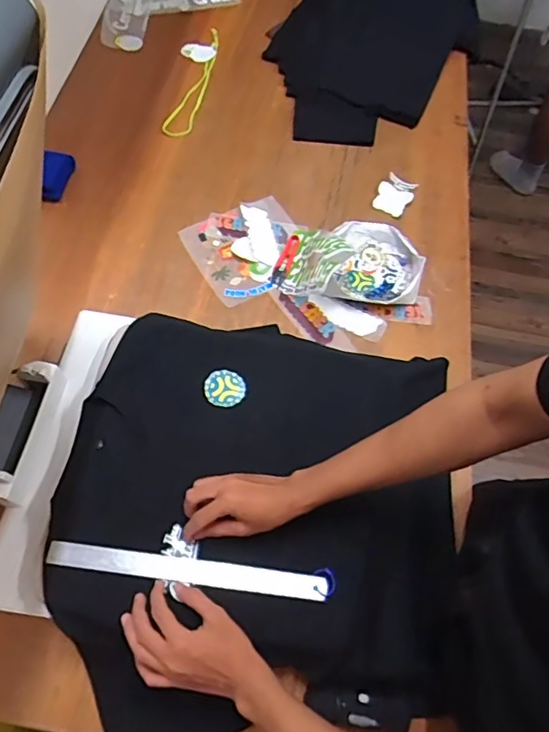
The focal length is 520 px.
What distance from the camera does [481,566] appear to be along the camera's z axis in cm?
52.2

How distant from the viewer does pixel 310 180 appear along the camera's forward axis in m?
1.063

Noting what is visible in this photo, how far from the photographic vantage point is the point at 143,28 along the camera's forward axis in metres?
1.226

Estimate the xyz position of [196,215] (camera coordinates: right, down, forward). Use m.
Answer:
(-0.154, -0.295, 1.025)

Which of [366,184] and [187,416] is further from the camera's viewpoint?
[366,184]

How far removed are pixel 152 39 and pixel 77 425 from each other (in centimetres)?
97.8

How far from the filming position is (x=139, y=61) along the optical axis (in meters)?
1.201

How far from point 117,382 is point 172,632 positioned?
32.1 centimetres

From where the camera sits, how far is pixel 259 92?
1158mm

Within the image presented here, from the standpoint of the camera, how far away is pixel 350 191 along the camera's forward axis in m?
1.048

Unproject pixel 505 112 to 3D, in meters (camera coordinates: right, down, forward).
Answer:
(1.105, -1.210, 2.491)

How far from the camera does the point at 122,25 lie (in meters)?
1.234

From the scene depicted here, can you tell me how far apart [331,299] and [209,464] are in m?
0.385

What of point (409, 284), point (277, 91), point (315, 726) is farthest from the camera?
point (277, 91)

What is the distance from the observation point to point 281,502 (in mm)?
606

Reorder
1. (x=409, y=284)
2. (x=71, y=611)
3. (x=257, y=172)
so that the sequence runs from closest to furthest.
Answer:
(x=71, y=611), (x=409, y=284), (x=257, y=172)

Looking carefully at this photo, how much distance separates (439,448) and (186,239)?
2.068ft

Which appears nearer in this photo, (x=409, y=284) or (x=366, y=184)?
(x=409, y=284)

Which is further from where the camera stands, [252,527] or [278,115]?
[278,115]

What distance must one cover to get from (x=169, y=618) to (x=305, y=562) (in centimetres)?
16.9

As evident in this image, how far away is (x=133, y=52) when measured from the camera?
119.5 centimetres

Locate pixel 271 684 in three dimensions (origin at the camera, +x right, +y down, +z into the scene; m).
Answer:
(-0.003, 0.318, 0.520)

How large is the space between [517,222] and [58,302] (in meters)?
1.958
